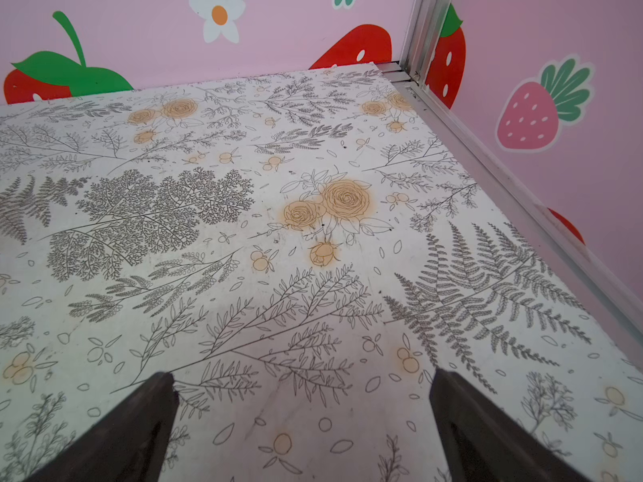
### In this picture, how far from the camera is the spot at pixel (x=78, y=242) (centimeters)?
about 19.1 cm

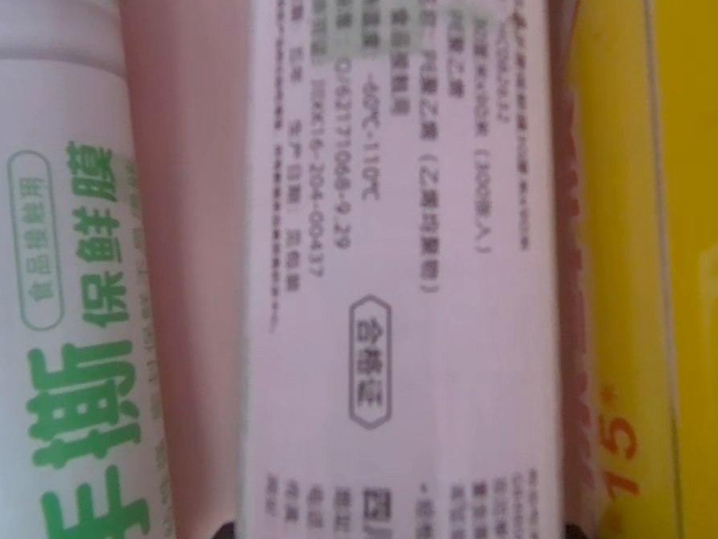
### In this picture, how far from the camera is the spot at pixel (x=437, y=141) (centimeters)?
about 7.8 cm

